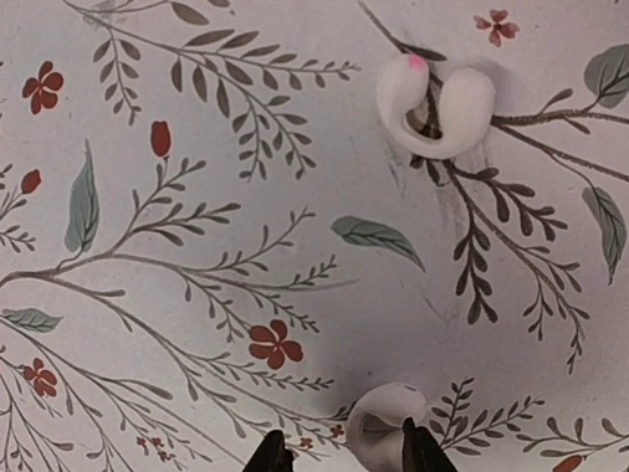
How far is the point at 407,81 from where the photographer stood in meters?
0.09

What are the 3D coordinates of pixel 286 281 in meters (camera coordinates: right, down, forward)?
(-0.007, 0.011, 0.107)

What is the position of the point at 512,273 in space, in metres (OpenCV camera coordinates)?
(0.051, 0.010, 0.100)

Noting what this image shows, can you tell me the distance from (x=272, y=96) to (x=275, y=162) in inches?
0.65

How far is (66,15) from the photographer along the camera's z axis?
104mm

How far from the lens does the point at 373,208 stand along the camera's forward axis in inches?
4.02

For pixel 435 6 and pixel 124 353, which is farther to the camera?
pixel 124 353

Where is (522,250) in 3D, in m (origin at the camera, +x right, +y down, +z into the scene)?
(0.053, 0.004, 0.099)

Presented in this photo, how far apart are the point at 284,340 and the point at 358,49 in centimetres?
7.7

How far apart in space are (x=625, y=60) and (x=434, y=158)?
67mm

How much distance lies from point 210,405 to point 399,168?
8.4cm

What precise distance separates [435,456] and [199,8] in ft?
0.40

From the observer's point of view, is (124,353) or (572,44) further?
(124,353)

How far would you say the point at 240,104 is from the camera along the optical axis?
10.2 cm

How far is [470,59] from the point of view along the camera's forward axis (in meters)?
0.10

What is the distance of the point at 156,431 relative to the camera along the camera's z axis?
0.386 ft

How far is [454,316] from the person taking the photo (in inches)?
4.07

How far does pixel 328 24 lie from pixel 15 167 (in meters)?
0.10

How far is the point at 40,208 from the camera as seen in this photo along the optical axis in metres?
0.11

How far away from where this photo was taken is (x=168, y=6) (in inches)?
3.97
